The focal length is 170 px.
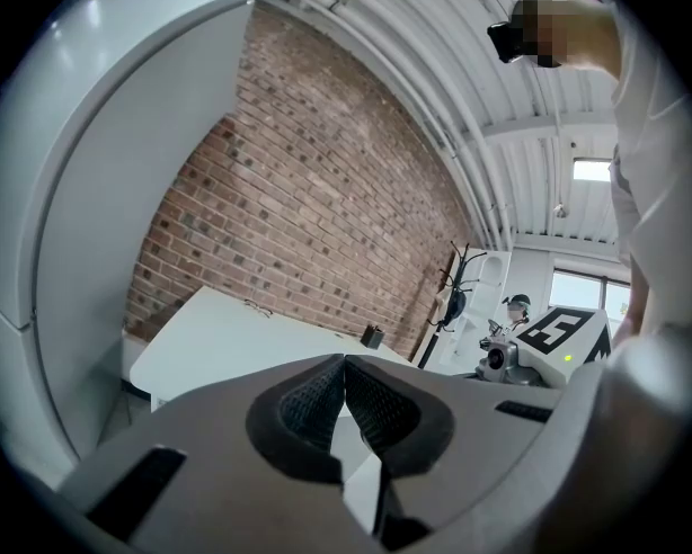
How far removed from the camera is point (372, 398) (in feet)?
0.261

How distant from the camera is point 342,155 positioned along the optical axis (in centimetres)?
84.0

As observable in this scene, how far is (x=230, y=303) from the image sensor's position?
24.69 inches

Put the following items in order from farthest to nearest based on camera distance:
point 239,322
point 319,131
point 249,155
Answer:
point 319,131 → point 249,155 → point 239,322

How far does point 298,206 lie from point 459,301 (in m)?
1.294

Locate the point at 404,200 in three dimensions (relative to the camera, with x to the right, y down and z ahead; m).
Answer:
(0.433, -0.564, 1.165)

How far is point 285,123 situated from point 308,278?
821mm

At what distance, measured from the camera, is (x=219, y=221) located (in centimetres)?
60.8

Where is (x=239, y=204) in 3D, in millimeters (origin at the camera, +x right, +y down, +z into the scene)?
(-468, -318, 638)

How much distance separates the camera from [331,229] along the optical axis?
90.8 cm

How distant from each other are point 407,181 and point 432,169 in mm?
440

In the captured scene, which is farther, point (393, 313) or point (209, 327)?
point (393, 313)

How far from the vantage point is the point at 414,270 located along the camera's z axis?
138.5cm

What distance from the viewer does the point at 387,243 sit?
45.38 inches

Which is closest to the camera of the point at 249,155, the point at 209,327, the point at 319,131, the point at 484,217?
the point at 209,327

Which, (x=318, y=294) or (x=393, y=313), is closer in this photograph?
(x=318, y=294)

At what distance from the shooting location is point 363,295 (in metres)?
1.130

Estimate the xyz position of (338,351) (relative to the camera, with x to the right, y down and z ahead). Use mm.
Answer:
(-33, 347, 752)

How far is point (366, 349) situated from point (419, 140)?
1.706 metres

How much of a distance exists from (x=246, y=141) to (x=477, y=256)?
1744 mm

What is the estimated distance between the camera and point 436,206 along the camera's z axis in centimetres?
141.8

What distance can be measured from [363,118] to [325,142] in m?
0.377

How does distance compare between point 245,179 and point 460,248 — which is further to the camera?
point 460,248
